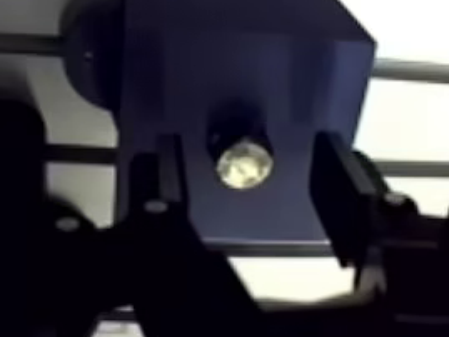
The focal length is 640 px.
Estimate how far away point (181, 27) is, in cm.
17.6
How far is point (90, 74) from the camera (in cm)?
24.6
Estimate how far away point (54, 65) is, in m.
0.259
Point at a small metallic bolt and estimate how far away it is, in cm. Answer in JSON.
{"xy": [244, 165], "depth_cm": 18.7}
